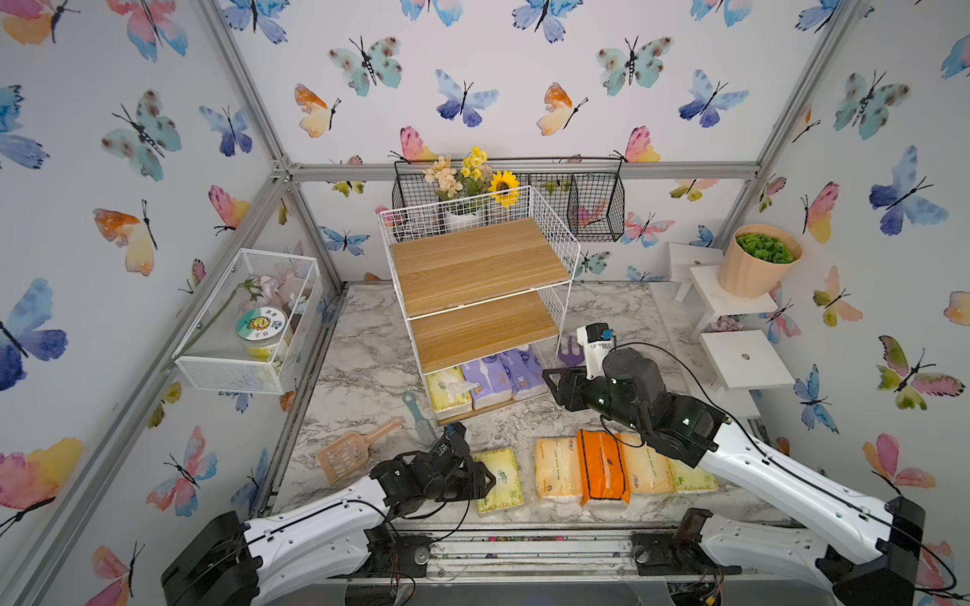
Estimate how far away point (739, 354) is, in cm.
86.6
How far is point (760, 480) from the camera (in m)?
0.454
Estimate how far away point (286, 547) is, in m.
0.459
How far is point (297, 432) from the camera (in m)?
0.932
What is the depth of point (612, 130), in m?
0.902
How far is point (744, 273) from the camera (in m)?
0.822
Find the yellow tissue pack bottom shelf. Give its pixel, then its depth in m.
(449, 389), 0.909 m
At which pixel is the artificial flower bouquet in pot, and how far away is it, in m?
(465, 186), 0.865 m
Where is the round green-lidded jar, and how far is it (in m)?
(260, 329), 0.659 m
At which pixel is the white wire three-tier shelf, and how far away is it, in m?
(486, 276), 0.669 m
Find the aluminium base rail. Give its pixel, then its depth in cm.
(606, 558), 75.9 cm
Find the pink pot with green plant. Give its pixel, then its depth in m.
(756, 260), 0.790 m
